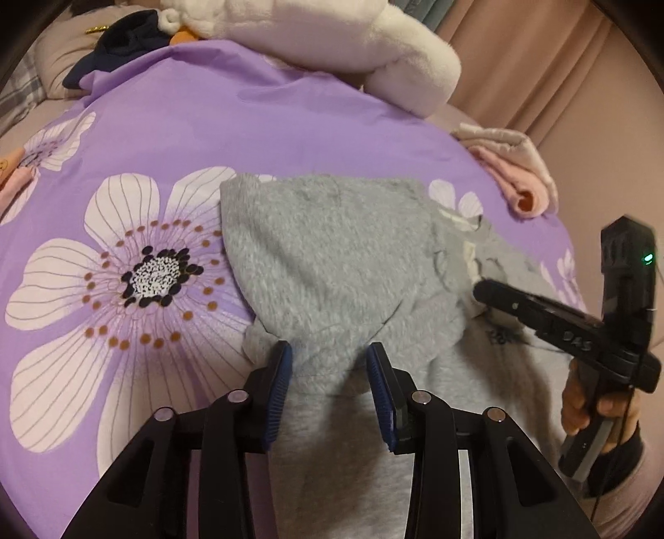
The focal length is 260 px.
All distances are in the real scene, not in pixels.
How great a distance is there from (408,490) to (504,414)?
8.0 centimetres

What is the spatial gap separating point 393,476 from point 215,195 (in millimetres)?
229

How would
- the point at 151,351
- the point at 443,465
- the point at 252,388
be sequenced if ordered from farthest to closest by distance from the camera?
the point at 151,351 → the point at 252,388 → the point at 443,465

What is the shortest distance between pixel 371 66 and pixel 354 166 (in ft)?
0.64

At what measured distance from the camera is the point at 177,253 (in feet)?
0.47

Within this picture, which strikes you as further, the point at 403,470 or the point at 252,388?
the point at 403,470

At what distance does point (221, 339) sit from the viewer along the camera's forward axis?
125 millimetres

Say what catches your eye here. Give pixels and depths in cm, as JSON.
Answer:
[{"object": "grey sweatshirt", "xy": [332, 257], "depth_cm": 16.1}]

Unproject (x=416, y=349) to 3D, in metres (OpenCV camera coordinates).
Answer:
(0.055, 0.043, 0.155)

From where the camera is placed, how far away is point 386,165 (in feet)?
1.04

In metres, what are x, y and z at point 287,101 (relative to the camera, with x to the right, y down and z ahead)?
(-0.060, -0.251, 0.284)

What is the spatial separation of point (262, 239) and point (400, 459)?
15.1 cm

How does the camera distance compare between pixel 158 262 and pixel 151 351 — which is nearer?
pixel 151 351

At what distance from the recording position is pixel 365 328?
14.4 cm

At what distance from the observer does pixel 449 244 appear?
237 millimetres

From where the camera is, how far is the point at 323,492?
3.66 inches

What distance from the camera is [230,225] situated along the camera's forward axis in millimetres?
153

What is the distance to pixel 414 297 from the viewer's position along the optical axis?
0.16 meters
